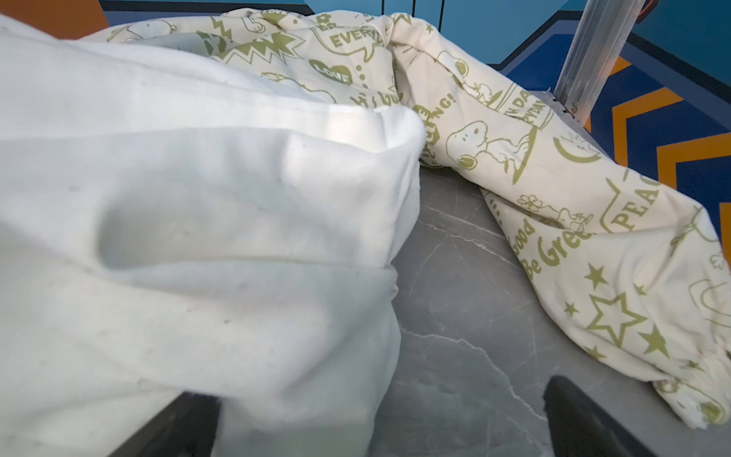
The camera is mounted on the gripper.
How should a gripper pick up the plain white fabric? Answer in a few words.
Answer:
Pinch a raised fold gently
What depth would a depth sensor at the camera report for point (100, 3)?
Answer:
about 0.374 meters
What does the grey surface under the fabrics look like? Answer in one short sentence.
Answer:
It is grey with thin, pale, marble-like veins.
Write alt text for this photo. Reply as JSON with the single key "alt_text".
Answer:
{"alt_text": "Plain white fabric and a cream fabric with green cartoon print lying crumpled on a grey marbled surface"}
